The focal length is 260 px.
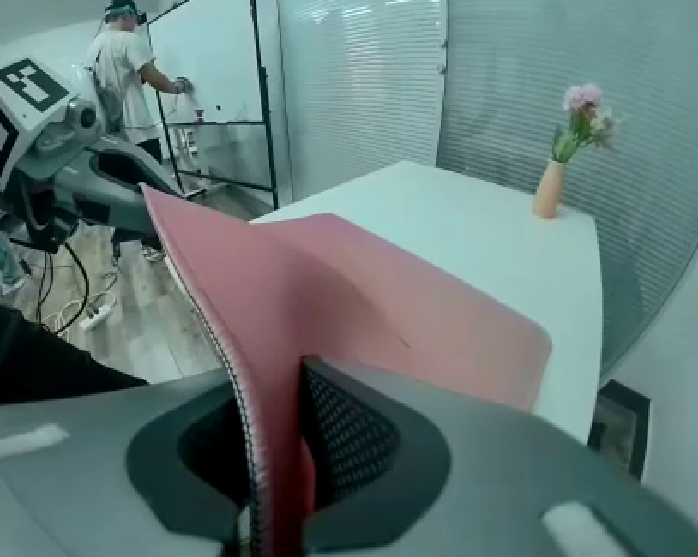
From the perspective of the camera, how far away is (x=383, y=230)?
1.698 feet

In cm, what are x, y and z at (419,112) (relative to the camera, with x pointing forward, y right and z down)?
(103.4, 34.8, -73.8)

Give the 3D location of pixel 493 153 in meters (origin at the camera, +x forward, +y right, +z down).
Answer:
(0.932, 0.601, -0.478)

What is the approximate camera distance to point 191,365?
3.382 feet

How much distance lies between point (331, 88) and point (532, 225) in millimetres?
1309

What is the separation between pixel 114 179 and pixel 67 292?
6.753 ft

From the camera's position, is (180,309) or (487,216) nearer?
(487,216)

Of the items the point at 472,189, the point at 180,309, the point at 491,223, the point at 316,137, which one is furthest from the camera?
the point at 316,137

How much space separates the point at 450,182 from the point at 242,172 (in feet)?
5.886

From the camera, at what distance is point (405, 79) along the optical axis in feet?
3.219

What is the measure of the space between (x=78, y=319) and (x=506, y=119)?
7.893 feet

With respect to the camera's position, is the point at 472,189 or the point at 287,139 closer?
the point at 472,189

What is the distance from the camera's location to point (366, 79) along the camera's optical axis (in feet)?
3.605

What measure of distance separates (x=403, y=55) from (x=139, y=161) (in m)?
1.251

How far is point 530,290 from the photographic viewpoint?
0.396 m

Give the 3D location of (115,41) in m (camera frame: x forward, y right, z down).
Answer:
(0.669, -1.212, -1.246)

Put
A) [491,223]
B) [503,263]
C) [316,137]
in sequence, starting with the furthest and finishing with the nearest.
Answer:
1. [316,137]
2. [491,223]
3. [503,263]

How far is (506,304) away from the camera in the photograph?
1.224 ft

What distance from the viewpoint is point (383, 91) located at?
1083 millimetres

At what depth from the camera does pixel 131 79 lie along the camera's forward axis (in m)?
0.866

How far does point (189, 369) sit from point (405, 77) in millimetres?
1655

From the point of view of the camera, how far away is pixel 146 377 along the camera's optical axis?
3.083ft

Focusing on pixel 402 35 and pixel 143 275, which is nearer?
pixel 402 35
